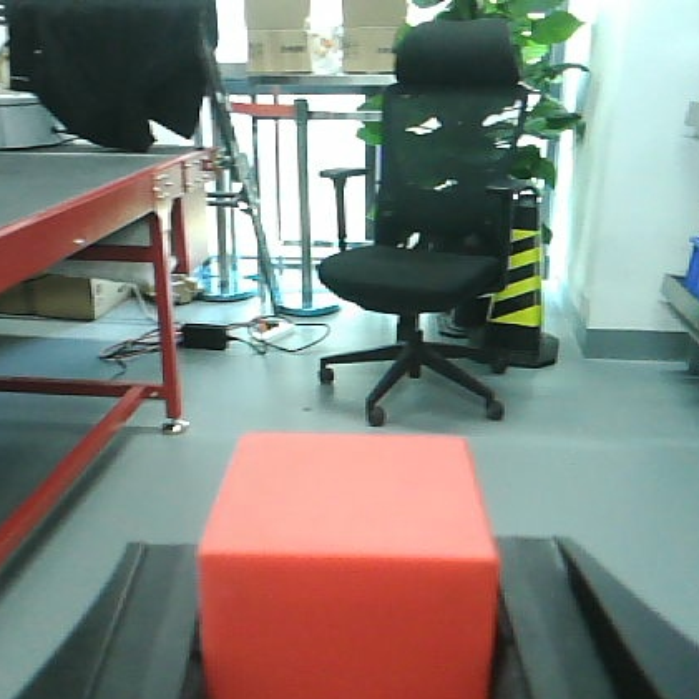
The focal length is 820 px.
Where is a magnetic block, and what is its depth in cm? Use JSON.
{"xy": [347, 552], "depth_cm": 8.5}
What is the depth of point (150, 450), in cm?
232.1
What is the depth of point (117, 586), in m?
0.097
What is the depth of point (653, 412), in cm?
249.4
